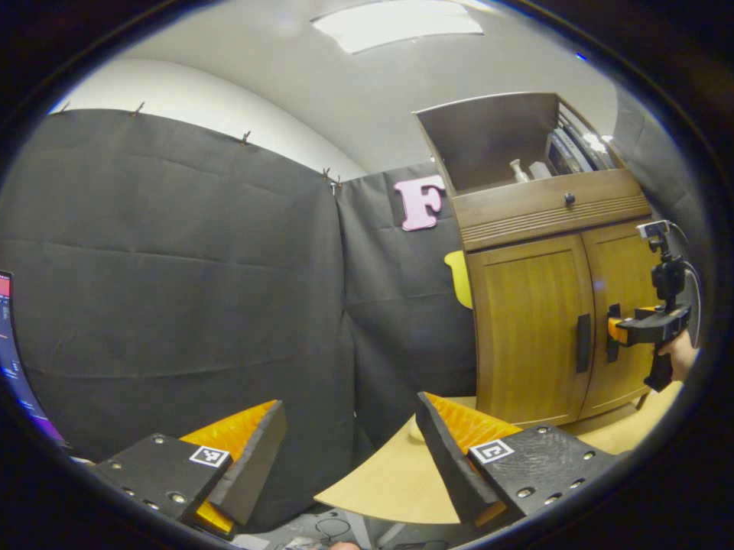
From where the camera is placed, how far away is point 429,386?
39.03 inches

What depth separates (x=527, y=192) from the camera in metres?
0.415

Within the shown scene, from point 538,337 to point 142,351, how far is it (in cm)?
92.4

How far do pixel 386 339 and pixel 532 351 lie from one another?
0.791m

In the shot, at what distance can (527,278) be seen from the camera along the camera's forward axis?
40.4 centimetres

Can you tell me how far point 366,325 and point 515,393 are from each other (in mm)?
844

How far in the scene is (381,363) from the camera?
110.2 cm

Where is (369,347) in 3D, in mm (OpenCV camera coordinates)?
(17, 401, 1138)

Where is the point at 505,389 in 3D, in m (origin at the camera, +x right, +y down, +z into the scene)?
(0.286, 0.260, 0.386)

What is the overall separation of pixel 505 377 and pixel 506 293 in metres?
0.192

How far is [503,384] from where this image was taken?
392 mm

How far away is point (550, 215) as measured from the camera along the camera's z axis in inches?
14.96

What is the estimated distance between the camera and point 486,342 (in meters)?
0.432

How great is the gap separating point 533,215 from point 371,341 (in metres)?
0.941

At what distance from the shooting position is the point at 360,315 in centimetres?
117.8

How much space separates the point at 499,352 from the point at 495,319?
0.076 meters

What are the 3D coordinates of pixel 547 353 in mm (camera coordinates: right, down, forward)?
(351, 167, 352)

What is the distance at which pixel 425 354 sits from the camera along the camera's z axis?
1021 millimetres
